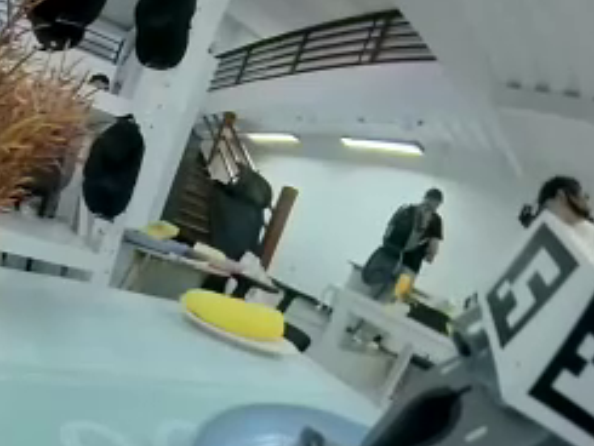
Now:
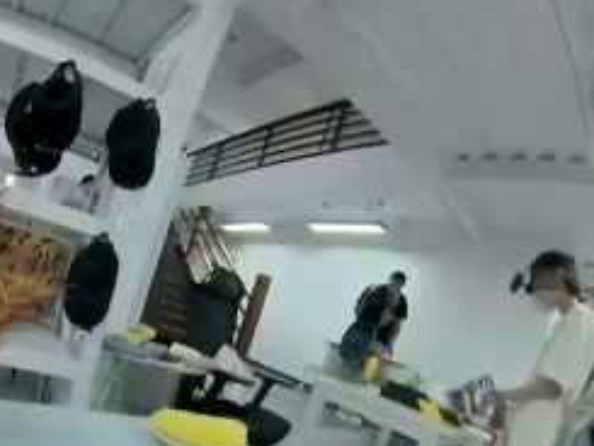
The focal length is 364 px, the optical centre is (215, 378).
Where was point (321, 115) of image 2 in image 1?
[362, 24]
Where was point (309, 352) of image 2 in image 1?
[331, 273]
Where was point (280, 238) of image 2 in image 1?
[308, 152]
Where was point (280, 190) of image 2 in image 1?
[312, 99]
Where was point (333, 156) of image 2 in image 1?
[373, 67]
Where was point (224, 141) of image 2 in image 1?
[254, 45]
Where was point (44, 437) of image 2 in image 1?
[65, 304]
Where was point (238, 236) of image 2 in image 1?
[264, 146]
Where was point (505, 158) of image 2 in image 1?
[558, 93]
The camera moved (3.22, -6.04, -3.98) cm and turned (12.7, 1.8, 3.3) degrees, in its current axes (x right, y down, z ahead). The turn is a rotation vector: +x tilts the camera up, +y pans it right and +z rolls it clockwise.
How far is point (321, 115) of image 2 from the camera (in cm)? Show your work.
In image 1: (362, 24)
Lens distortion: too large to triangulate
Depth by eye: about 408.3 cm
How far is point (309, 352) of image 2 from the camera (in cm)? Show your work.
In image 1: (331, 273)
Lens distortion: small
Without the rotation = (331, 273) rotated by (-12.7, -1.8, -3.3) degrees = (311, 351)
Shift in x = 311 - 309 = 2 px, too small to triangulate
Depth by eye: about 500.6 cm
